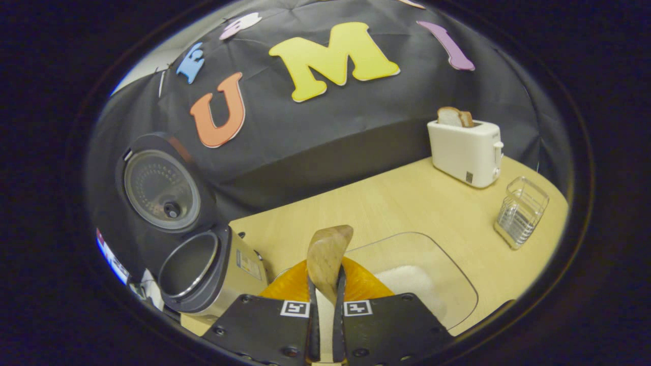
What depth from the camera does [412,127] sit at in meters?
0.45

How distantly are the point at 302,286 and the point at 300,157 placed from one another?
0.54 metres

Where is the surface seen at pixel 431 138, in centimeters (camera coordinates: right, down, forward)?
(33.7, -20.8, 40.8)

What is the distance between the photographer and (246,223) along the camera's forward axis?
0.62 metres

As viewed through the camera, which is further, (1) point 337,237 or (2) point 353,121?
(2) point 353,121

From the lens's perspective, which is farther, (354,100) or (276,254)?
(354,100)

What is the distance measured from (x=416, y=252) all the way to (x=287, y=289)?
0.26 m

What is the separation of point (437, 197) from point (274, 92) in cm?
62.3

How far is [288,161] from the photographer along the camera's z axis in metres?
0.59

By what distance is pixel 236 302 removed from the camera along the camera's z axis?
0.06 m

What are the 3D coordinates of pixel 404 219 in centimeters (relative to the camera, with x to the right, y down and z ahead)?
(18.8, 5.5, 34.9)

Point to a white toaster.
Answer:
[465, 152]

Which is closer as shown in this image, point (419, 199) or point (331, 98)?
point (419, 199)

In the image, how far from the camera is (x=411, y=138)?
0.47 m

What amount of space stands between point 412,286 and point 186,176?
44.2 centimetres

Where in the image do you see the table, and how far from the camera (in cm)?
(407,203), 39.4 cm

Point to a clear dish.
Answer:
[447,284]

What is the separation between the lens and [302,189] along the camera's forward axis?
662mm

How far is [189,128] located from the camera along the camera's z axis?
553mm

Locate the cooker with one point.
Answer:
[213, 274]

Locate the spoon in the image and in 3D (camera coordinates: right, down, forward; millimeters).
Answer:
[328,254], at (4, 41, 103)

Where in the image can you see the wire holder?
[521,211]

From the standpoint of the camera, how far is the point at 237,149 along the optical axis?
0.59 m
